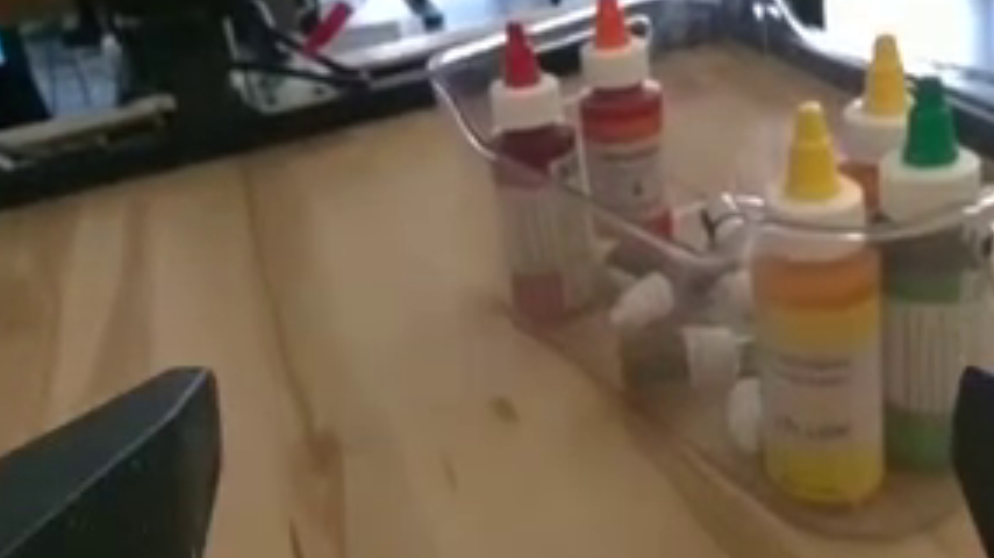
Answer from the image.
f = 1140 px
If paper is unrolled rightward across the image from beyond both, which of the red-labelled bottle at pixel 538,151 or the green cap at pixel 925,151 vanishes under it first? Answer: the red-labelled bottle
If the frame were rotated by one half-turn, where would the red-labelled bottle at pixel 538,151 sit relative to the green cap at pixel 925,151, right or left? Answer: right
